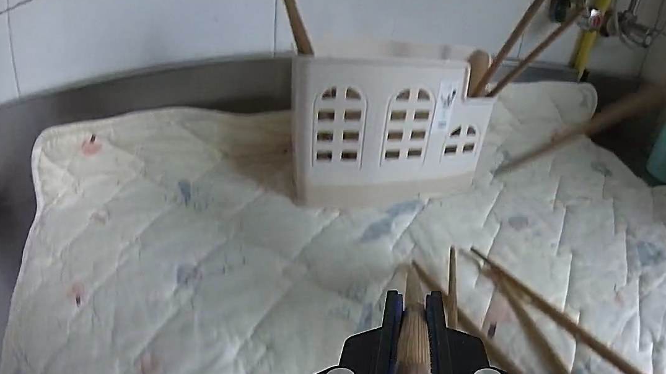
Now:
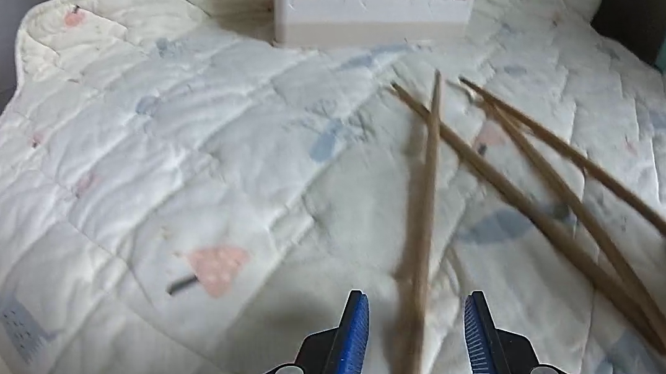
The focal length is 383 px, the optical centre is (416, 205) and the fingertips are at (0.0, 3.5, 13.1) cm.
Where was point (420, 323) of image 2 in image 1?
out of view
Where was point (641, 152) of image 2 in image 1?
[627, 299]
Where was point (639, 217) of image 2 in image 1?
out of view
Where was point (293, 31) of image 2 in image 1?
[315, 192]
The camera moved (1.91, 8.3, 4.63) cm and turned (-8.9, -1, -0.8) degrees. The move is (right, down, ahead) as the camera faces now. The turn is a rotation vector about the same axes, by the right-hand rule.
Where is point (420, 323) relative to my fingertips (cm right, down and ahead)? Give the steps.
Same point in image 1: out of view, so can't triangulate
Depth by eye ~ 14.2 cm
Right of the camera = (x - centre x) * depth / focal length = (420 - 416) * 14.2 / 383 = 0.1 cm
Down from the camera = (y - centre y) * depth / focal length = (323 - 205) * 14.2 / 383 = 4.4 cm
Offset = (right, down, depth) - fingertips = (0.1, 4.4, 14.2) - (0.0, 3.5, 13.1) = (0.1, 0.9, 1.1) cm
If I closed now, would that point be between the fingertips? maybe
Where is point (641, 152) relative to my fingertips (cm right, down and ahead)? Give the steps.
Same point in image 1: (627, 299)
Lens distortion: too large to triangulate
Depth by eye ~ 26.6 cm
Right of the camera ~ 18.0 cm
Down from the camera ~ -4.3 cm
Offset = (right, down, depth) - fingertips = (18.0, -4.3, 26.6) - (0.0, 3.5, 13.1) = (18.0, -7.8, 13.5) cm
If I closed now, would that point be between the fingertips? no
